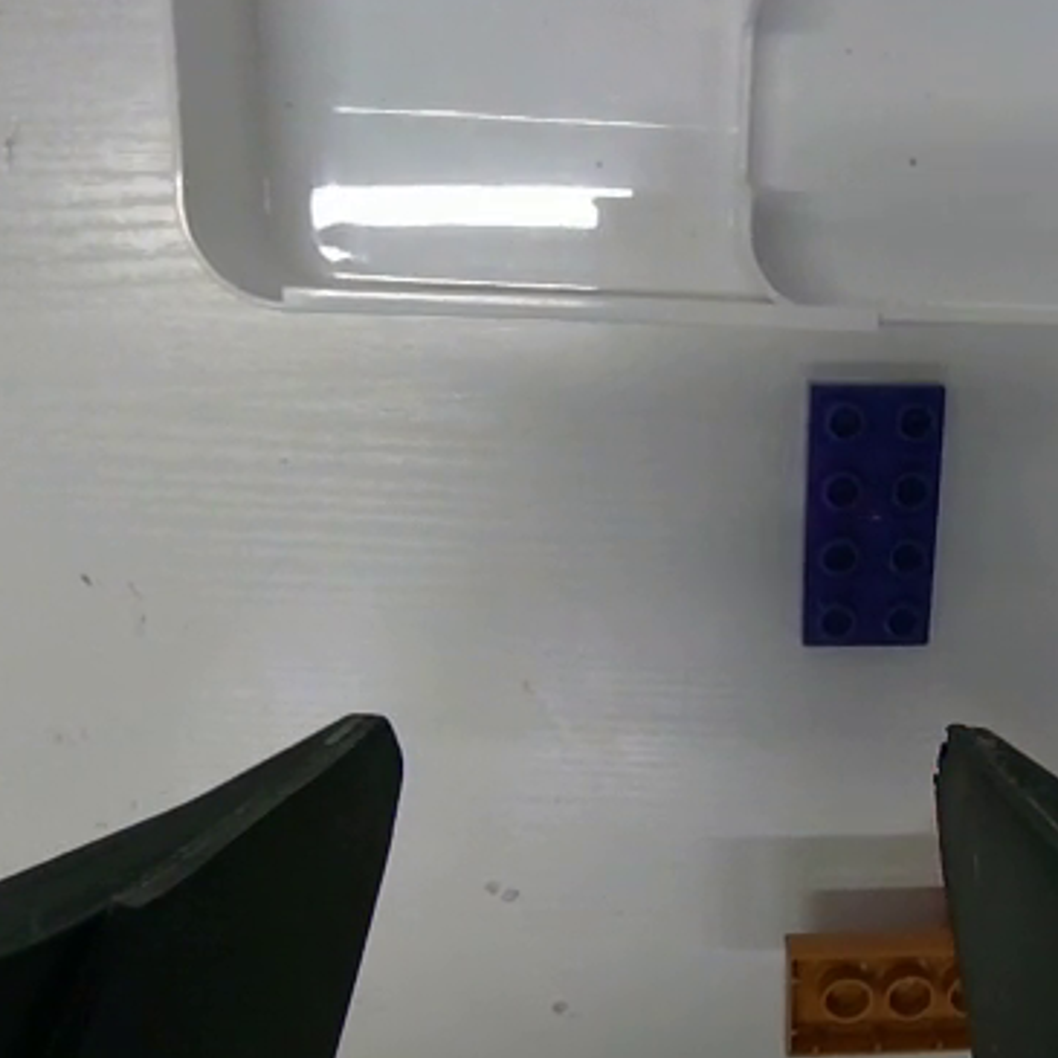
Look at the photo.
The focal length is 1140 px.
the blue-purple lego seen at column 876, row 436 physical width: 3.1 centimetres
length (the blue-purple lego seen at column 876, row 436): 6.2 centimetres
the orange-brown lego seen at column 868, row 992 z distance from camera: 28.7 centimetres
